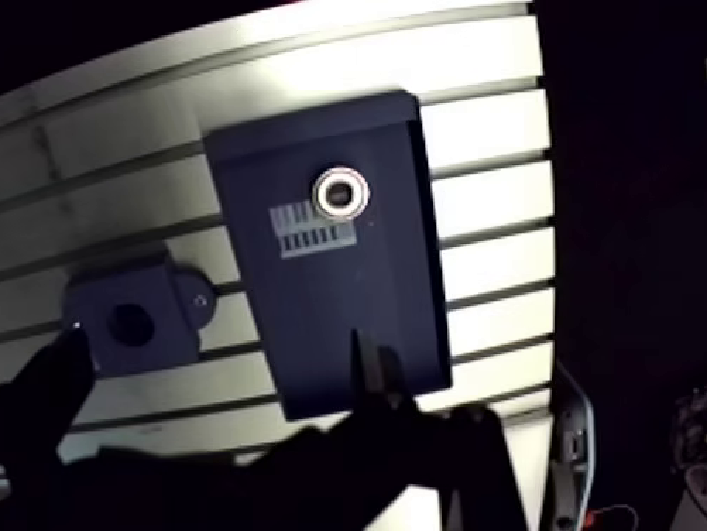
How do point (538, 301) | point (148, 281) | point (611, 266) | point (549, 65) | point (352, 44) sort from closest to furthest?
point (352, 44)
point (148, 281)
point (538, 301)
point (549, 65)
point (611, 266)

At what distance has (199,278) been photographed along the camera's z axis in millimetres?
351

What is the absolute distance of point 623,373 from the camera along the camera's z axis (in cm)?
171.8

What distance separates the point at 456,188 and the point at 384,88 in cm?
8.3

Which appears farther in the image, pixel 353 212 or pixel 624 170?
pixel 624 170

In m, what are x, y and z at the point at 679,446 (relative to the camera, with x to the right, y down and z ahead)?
(1.291, 0.692, 1.753)

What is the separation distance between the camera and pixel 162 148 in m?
0.32

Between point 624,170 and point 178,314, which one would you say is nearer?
point 178,314

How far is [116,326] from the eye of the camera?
0.35m

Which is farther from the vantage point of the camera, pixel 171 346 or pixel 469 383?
pixel 469 383

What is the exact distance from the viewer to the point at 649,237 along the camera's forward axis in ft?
4.94

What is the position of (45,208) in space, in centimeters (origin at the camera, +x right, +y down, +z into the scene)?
(-20.8, -4.0, 32.4)

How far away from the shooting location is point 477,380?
42.4 centimetres

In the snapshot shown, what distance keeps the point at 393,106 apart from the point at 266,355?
0.601 feet

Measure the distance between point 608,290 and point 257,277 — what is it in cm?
148.8

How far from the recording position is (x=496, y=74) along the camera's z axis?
32.3cm

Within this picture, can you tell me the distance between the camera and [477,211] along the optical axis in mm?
363

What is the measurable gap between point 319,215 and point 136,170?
123mm

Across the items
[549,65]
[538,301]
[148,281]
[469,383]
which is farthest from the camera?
[549,65]

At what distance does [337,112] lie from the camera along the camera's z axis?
29.5cm

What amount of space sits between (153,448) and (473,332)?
281 millimetres

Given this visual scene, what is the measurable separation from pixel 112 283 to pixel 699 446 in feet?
7.06

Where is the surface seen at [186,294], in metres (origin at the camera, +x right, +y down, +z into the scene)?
(-0.112, 0.019, 0.352)
